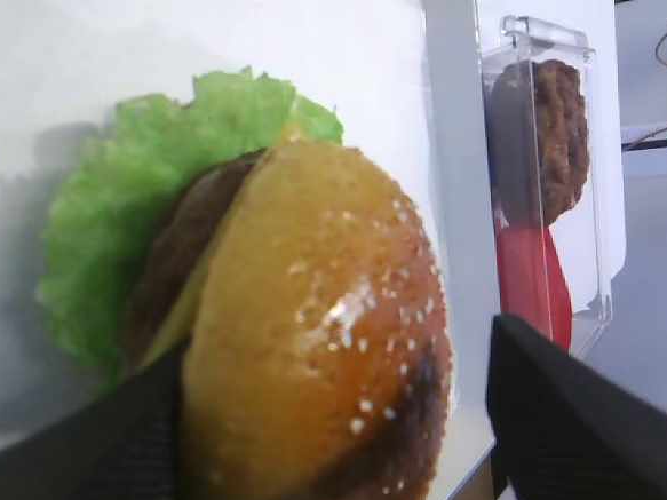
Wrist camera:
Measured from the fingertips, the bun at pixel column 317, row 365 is 0.033 m away.
